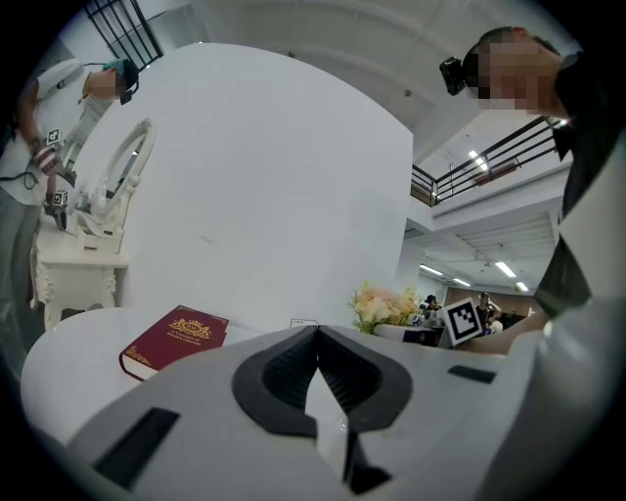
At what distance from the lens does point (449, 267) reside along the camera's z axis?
4.289 meters

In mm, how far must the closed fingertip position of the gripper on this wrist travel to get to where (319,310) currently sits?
479

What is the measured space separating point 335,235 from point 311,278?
7.72 inches

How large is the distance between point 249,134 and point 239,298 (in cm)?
75.7

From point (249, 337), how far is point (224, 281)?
23.1 centimetres

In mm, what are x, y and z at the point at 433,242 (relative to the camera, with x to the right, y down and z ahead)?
(3157, -263, 3311)

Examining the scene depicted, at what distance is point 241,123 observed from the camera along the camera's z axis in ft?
1.879

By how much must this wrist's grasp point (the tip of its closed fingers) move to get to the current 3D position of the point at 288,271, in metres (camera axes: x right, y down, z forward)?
(-0.110, 0.021, 0.441)

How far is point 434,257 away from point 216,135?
19.212 ft

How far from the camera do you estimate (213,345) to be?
0.893 feet

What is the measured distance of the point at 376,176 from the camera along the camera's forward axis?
0.633m

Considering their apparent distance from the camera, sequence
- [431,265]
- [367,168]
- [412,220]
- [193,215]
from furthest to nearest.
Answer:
[431,265] > [412,220] > [367,168] > [193,215]

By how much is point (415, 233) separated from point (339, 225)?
340.4 cm

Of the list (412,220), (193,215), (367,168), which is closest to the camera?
(193,215)

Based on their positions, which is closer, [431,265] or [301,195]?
[301,195]

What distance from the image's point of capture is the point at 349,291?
576 mm

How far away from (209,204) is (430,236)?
11.956ft

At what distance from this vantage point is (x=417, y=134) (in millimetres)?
3497

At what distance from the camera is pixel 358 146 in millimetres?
636

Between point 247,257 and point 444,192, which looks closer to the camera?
point 247,257

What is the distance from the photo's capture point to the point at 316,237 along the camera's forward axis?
574mm

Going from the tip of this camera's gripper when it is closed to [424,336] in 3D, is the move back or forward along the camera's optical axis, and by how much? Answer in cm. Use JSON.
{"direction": "forward", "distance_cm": 7.9}

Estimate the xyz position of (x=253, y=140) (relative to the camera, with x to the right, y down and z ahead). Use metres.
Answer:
(-0.290, -0.531, 0.574)

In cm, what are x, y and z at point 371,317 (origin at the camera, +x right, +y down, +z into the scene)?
(10.0, 11.6, 24.1)

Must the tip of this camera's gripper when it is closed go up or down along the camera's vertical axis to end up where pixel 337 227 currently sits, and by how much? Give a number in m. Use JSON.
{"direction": "up", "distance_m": 0.153}

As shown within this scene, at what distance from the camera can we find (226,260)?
523 millimetres

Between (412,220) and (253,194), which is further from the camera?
(412,220)
